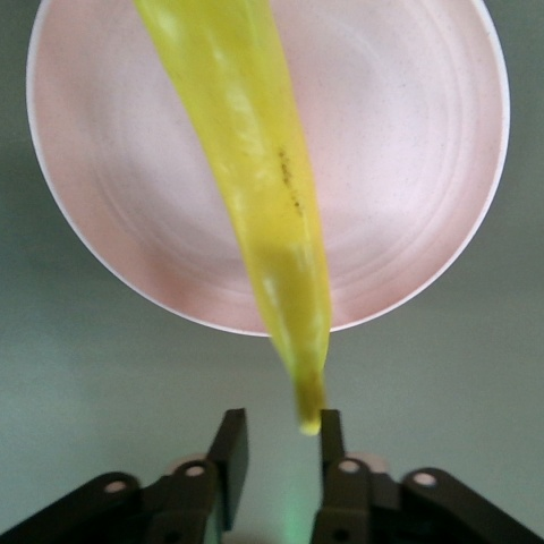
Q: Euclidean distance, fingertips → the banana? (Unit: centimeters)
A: 13.7 cm
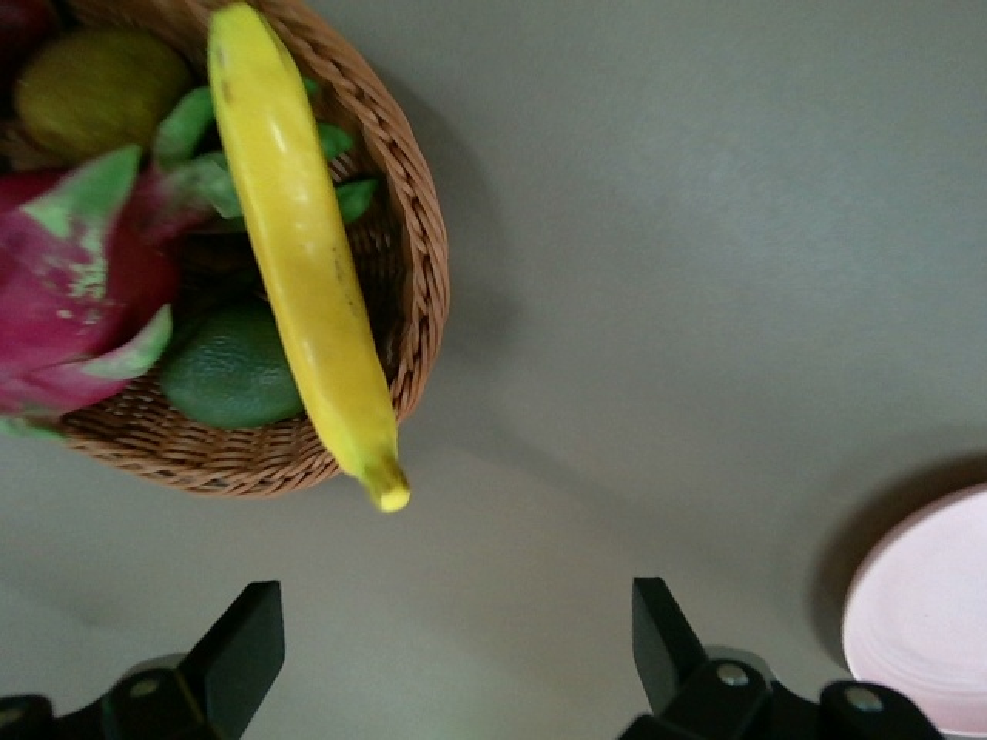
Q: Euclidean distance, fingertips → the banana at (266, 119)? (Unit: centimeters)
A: 17.7 cm
